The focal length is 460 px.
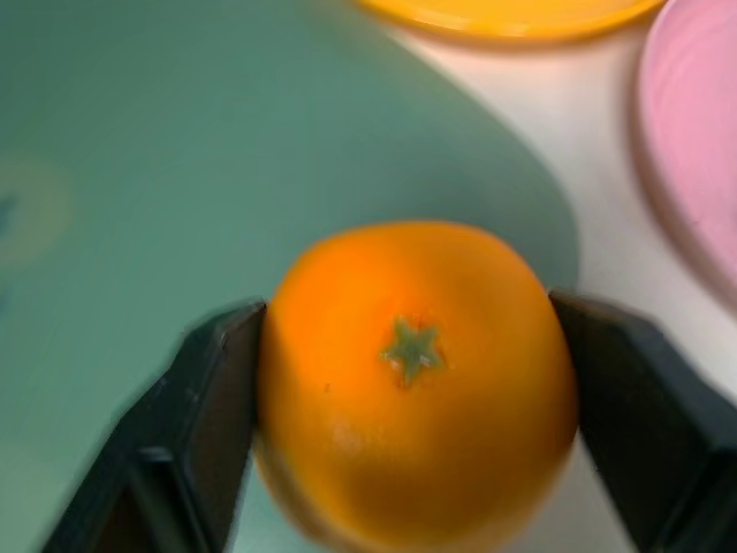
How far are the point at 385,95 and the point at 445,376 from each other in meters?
0.139

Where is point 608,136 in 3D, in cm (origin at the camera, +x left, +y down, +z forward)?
(-9.5, -5.4, 17.4)

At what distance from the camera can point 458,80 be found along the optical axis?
18.4cm

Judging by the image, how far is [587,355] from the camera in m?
0.079

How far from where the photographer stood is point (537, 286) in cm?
9.0

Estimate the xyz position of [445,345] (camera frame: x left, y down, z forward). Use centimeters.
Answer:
(-1.4, 1.2, 7.6)

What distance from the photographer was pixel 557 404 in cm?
7.9

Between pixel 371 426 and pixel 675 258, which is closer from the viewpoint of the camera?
pixel 371 426

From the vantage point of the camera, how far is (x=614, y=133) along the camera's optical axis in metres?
0.174

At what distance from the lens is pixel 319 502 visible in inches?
2.90

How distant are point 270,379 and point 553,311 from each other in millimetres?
56

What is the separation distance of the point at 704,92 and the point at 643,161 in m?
0.040

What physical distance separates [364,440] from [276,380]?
20mm

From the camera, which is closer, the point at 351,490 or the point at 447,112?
the point at 351,490

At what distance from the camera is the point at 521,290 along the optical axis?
8.5 cm

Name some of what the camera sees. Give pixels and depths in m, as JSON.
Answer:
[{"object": "orange", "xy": [416, 379], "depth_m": 0.074}]

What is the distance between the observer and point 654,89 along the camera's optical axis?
0.173 metres

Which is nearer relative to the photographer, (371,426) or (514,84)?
(371,426)
